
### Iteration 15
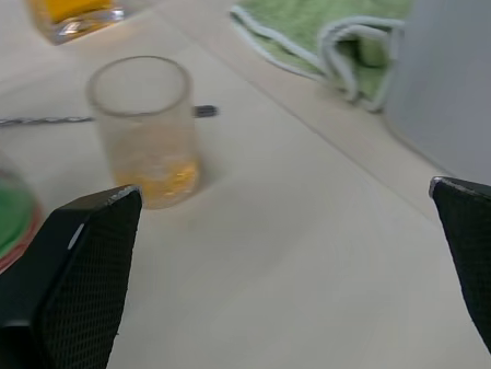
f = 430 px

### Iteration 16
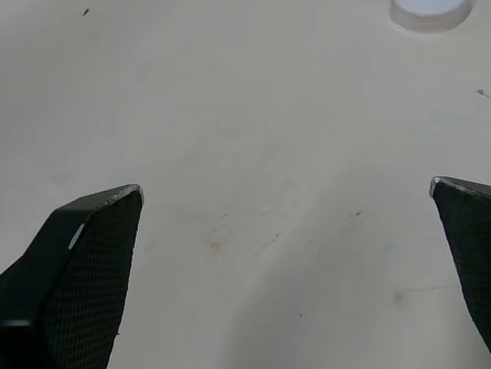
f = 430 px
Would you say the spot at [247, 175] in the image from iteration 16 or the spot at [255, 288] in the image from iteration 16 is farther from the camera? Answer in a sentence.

Between the spot at [255, 288] in the image from iteration 16 and the spot at [247, 175] in the image from iteration 16, the one that lies farther from the camera is the spot at [247, 175] in the image from iteration 16.

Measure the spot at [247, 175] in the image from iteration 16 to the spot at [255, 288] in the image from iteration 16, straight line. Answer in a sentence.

The estimated distance from the spot at [255, 288] in the image from iteration 16 to the spot at [247, 175] in the image from iteration 16 is 5.4 cm.

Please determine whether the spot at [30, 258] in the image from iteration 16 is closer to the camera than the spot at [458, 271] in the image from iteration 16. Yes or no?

yes

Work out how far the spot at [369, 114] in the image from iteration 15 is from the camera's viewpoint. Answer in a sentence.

The spot at [369, 114] in the image from iteration 15 appears at a camera distance of 42.1 cm.

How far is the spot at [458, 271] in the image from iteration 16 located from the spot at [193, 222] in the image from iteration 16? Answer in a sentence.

The vector from the spot at [458, 271] in the image from iteration 16 to the spot at [193, 222] in the image from iteration 16 has a length of 11.8 cm.

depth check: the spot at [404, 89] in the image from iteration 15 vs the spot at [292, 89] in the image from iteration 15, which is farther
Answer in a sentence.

Depth comparison of the spot at [404, 89] in the image from iteration 15 and the spot at [292, 89] in the image from iteration 15: the farther is the spot at [292, 89] in the image from iteration 15.

